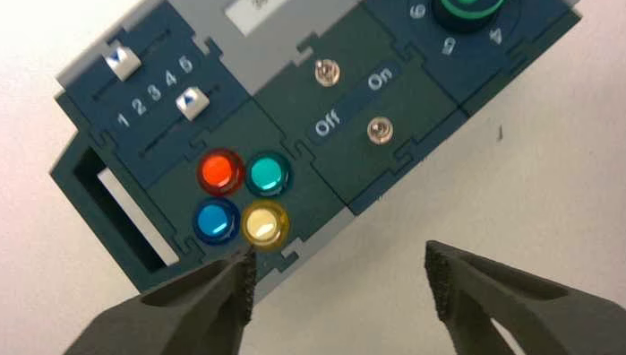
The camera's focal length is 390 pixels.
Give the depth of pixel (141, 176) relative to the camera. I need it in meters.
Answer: Roughly 0.269 meters.
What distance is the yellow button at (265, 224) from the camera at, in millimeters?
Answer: Roughly 252 millimeters.
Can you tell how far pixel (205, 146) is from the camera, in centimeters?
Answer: Roughly 26.7 centimeters.
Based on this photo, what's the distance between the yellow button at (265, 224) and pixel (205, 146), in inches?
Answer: Roughly 2.7 inches.
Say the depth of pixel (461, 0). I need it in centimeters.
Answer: Roughly 24.4 centimeters.
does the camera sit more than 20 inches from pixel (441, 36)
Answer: Nope.
